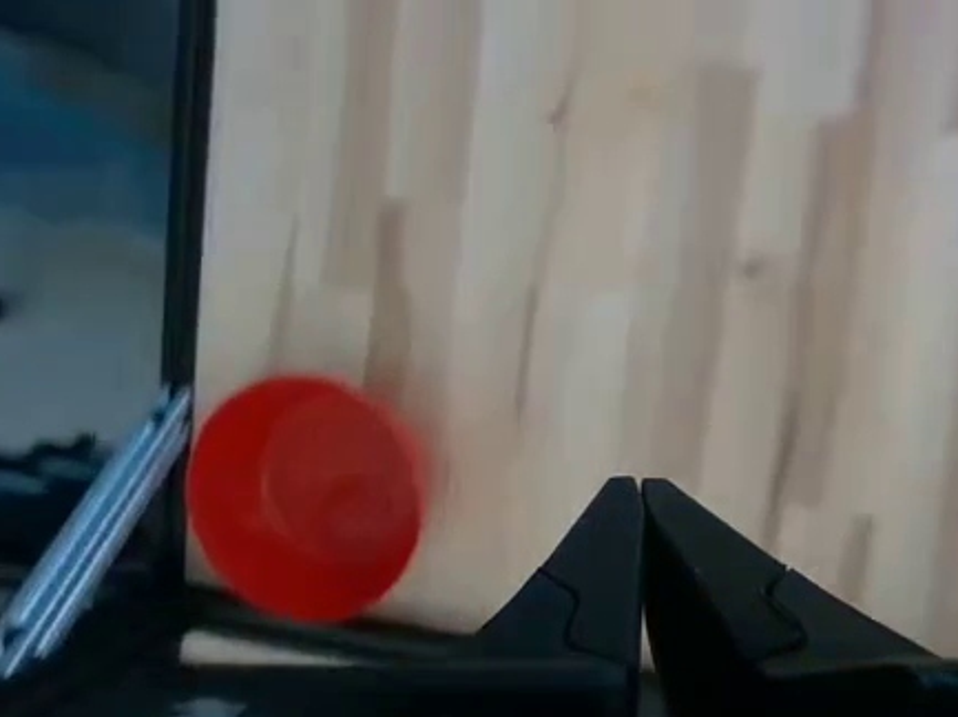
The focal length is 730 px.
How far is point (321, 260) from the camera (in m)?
0.370
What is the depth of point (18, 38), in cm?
38.9
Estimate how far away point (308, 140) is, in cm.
36.4
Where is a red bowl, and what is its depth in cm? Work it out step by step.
Position in the image: (306, 476)
Edge pixels: (305, 377), (305, 620)
Size in pixels = 620 − 377 = 243 px
True size ≈ 11.7 cm
Distance from the camera = focal length × true size ÷ size in pixels = 730 × 11.7 ÷ 243 = 35.1 cm
